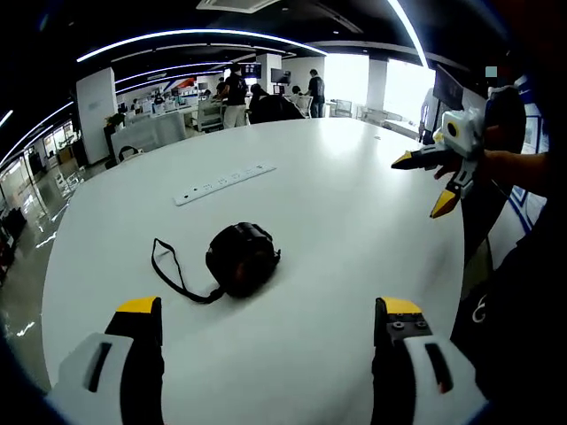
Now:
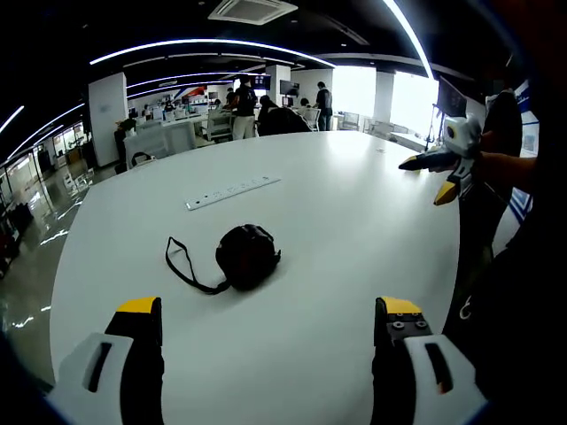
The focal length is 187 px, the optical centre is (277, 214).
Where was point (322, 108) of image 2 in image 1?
[314, 95]
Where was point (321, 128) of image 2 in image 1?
[313, 116]
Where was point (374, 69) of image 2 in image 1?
[367, 57]
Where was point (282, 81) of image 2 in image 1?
[273, 70]
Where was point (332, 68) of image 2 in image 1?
[324, 56]
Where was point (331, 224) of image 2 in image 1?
[332, 217]
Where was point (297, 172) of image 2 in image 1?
[291, 160]
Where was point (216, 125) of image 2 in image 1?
[207, 115]
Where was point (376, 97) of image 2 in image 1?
[368, 85]
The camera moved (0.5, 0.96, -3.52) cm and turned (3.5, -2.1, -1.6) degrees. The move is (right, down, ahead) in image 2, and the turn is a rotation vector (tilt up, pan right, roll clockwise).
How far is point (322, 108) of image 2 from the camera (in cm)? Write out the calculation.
Same point in image 1: (314, 95)
Lens distortion: too large to triangulate
Estimated depth ≈ 356.2 cm
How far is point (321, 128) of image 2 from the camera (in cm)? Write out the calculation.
Same point in image 1: (313, 116)
Lens distortion: too large to triangulate
Estimated depth ≈ 380.1 cm
